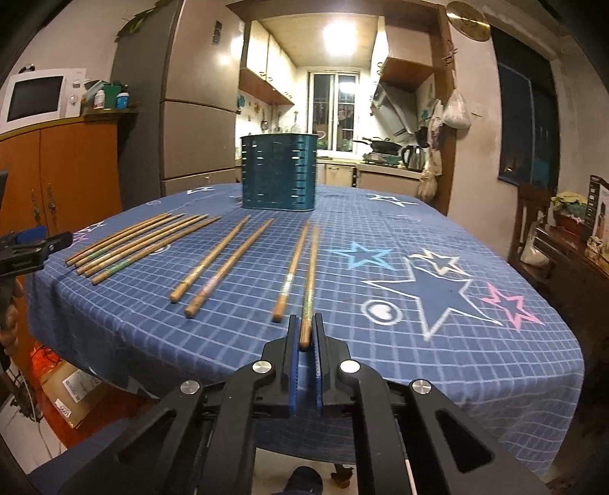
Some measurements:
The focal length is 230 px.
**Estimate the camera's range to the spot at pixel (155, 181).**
About 81.9 cm from the camera.

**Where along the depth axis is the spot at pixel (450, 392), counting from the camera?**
I'd say 8.6 cm.

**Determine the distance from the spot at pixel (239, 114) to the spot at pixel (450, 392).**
Somewhere around 289.1 cm.

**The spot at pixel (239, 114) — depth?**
Approximately 226.0 cm.

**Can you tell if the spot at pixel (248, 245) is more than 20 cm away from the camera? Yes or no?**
yes

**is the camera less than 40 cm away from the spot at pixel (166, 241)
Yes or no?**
yes

